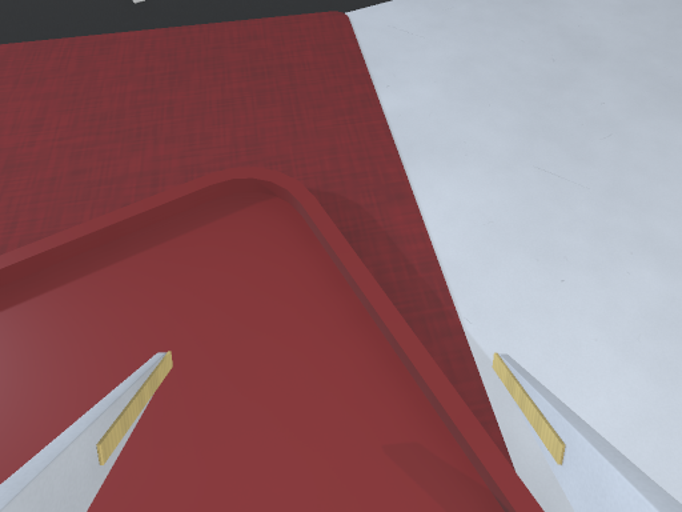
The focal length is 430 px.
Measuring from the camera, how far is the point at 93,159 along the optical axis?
24.2 cm

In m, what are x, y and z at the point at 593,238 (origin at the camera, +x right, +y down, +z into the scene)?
(0.123, -0.009, 0.211)

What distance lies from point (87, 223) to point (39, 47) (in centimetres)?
19.2

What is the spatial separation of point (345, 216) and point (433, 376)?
9.3cm

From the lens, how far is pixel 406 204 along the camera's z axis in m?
0.22

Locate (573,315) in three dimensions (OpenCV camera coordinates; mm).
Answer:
(101, 26, 188)

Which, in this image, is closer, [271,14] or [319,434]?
[319,434]

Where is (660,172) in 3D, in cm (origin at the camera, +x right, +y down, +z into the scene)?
(17.3, -4.5, 23.5)

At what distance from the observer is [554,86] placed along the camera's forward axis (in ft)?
0.91

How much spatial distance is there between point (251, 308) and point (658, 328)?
0.571 feet

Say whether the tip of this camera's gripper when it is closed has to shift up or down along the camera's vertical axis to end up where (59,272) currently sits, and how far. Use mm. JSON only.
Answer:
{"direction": "up", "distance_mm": 26}

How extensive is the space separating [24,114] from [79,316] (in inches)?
6.26

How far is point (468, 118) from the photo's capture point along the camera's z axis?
26.1 centimetres

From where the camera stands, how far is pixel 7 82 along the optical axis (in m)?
0.28

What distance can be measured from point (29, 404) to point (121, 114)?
17.4 centimetres

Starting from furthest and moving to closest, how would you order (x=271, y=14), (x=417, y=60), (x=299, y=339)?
(x=271, y=14) > (x=417, y=60) > (x=299, y=339)

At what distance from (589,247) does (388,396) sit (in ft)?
0.41

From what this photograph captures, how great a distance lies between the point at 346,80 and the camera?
28.1 centimetres

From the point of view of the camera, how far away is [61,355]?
0.18 meters

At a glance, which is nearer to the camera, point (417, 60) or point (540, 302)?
point (540, 302)

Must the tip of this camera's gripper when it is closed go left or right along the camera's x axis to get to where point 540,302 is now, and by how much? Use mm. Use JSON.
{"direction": "right", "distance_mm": 91}

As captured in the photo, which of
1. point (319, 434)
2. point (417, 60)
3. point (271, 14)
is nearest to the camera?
point (319, 434)

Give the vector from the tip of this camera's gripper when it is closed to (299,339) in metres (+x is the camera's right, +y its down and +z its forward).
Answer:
(-0.015, 0.001, 0.037)

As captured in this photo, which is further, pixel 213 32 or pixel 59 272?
pixel 213 32

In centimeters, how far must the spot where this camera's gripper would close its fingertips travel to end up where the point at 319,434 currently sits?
3.6

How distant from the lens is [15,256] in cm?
19.0

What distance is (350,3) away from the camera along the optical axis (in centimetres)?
187.6
